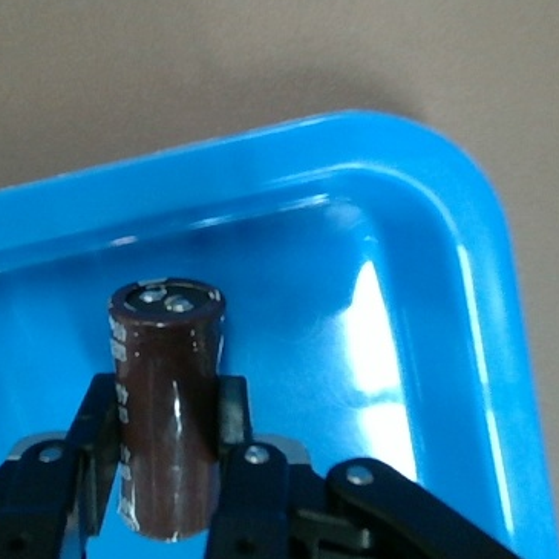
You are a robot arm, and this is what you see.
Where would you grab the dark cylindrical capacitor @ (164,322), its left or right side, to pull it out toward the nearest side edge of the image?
left
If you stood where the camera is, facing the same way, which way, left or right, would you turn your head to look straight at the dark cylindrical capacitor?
left
